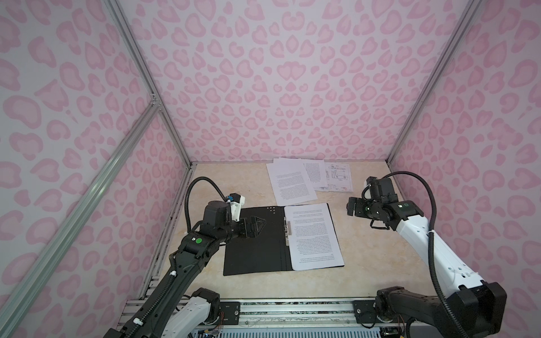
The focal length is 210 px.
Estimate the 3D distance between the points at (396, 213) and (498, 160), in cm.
44.2
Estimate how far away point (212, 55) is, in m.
0.84
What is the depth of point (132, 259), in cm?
81.7
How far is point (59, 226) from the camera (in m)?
0.55
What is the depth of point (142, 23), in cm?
75.4
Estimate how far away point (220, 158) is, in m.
1.25
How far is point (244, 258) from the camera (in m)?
0.87
